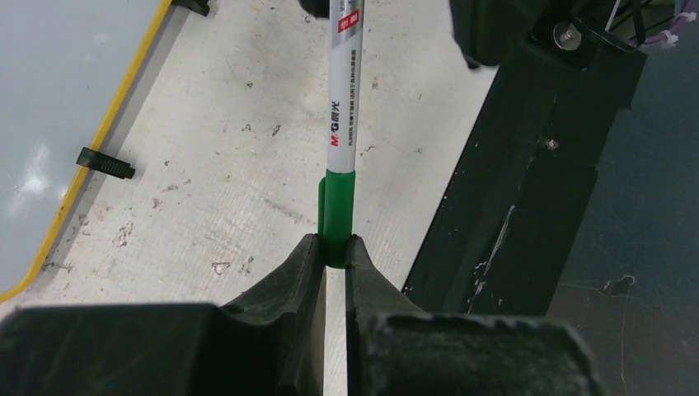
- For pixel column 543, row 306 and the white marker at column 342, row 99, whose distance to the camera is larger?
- Pixel column 543, row 306.
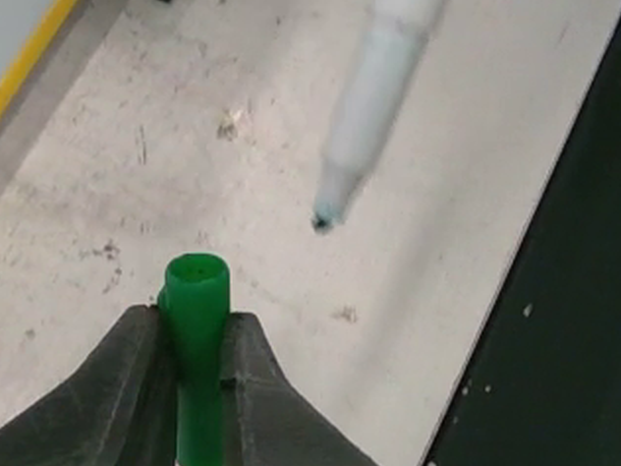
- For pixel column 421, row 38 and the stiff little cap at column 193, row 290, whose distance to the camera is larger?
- The stiff little cap at column 193, row 290.
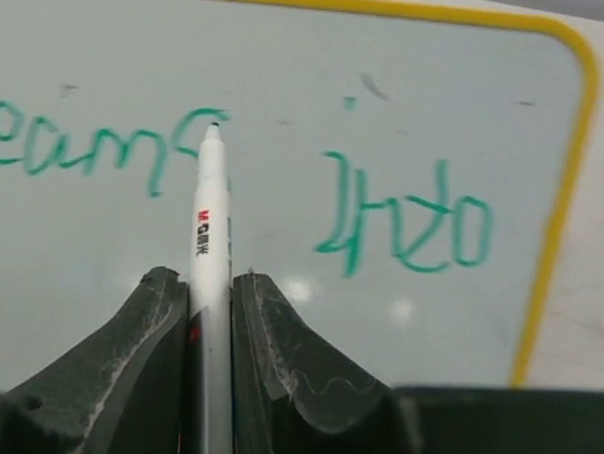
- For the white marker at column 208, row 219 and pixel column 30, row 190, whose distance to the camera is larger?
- Pixel column 30, row 190.
